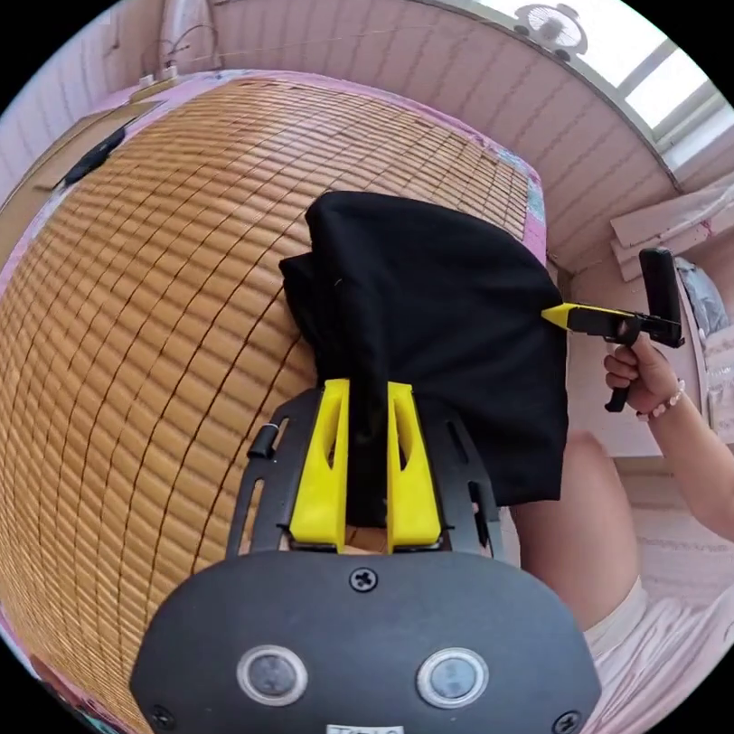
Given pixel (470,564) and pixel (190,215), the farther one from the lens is pixel (190,215).
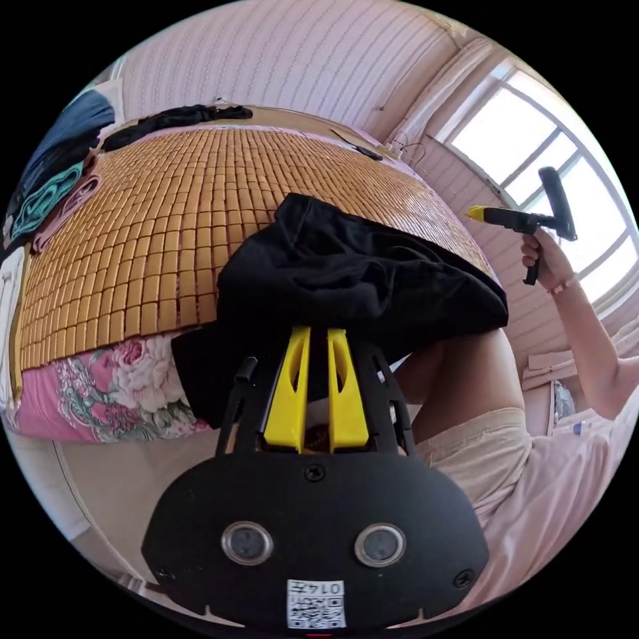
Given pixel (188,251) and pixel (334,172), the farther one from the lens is pixel (334,172).
